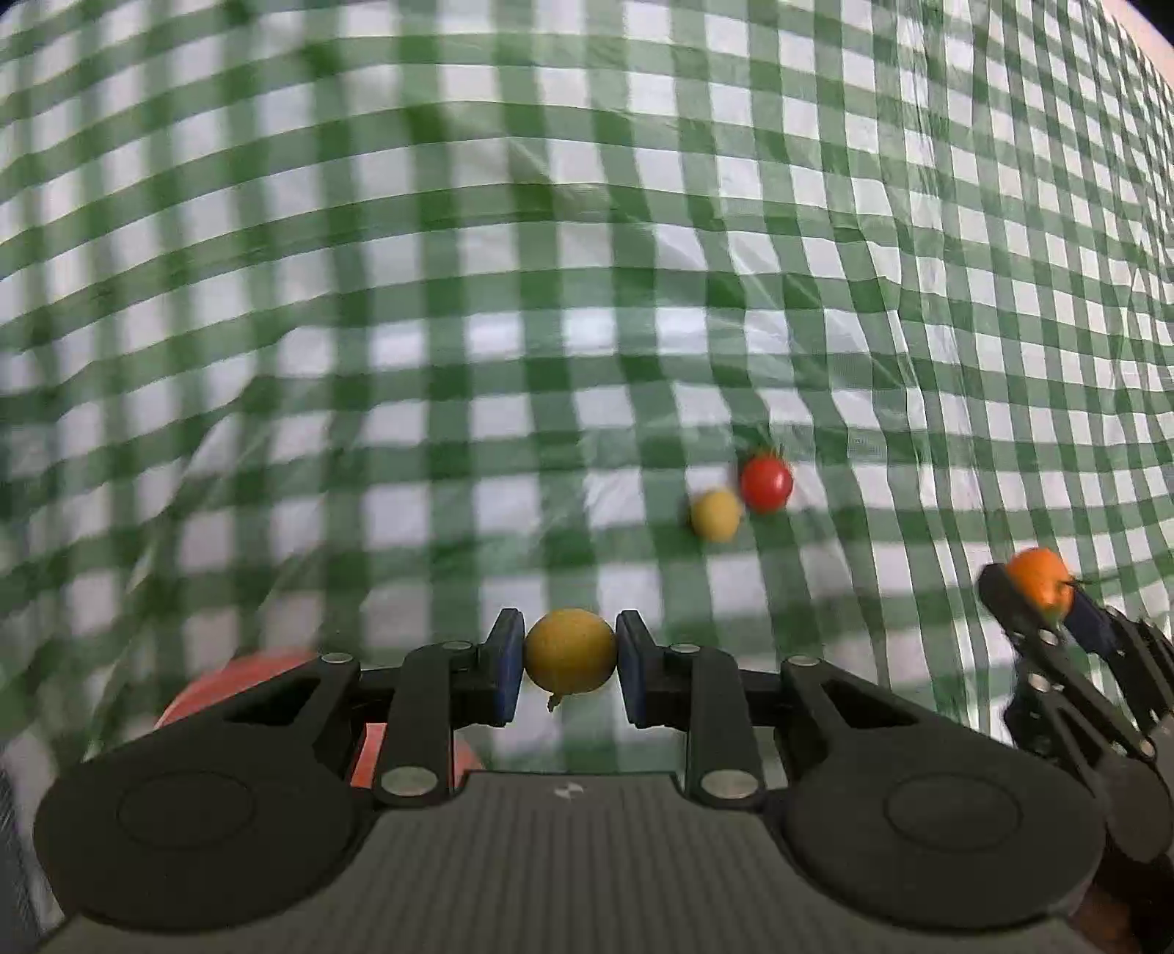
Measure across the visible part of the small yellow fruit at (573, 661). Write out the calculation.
Real span ≈ 2.1 cm
Edge pixels: (556, 610), (584, 693)
Apparent span = √((584 − 556)² + (693 − 610)²) = 88 px
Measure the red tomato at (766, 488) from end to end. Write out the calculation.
Real span ≈ 3.6 cm
Edge pixels: (766, 451), (766, 513)
Apparent span = 513 − 451 = 62 px
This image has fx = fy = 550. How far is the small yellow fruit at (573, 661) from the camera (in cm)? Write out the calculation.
Distance from the camera = focal length × real span ÷ apparent span = 550 × 2.1 ÷ 88 = 13.1 cm
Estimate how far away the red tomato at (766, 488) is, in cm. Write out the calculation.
Distance from the camera = focal length × real span ÷ apparent span = 550 × 3.6 ÷ 62 = 31.9 cm
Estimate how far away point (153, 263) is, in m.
0.262
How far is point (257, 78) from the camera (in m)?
0.226
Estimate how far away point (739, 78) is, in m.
0.295
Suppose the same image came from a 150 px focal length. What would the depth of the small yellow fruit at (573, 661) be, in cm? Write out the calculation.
Distance from the camera = focal length × real span ÷ apparent span = 150 × 2.1 ÷ 88 = 3.6 cm
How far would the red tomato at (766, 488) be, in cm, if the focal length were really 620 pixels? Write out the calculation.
Distance from the camera = focal length × real span ÷ apparent span = 620 × 3.6 ÷ 62 = 36.0 cm
